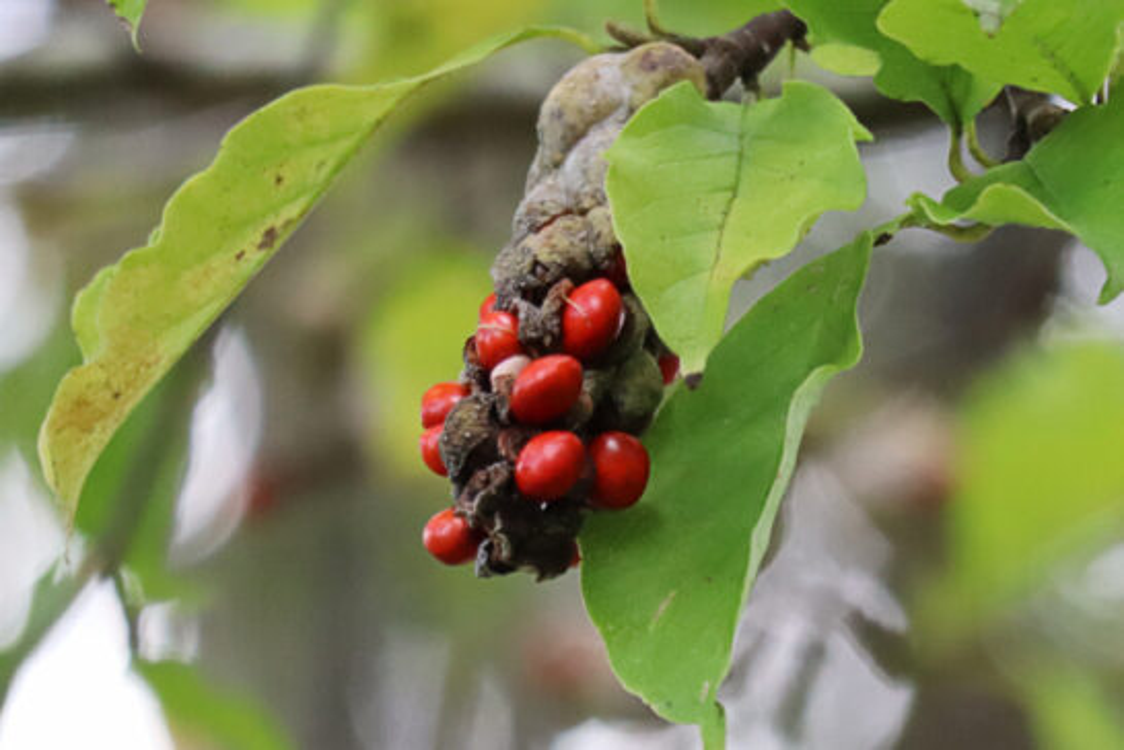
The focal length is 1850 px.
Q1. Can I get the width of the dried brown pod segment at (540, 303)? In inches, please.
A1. 0.8

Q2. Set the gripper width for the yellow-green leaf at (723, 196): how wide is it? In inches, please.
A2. 1.3

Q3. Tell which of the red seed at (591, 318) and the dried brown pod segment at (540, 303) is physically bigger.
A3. dried brown pod segment

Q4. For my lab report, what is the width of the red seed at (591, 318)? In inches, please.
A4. 0.3

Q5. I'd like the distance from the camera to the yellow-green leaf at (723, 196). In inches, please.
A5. 9.1

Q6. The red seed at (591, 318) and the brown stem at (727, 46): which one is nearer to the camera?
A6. red seed

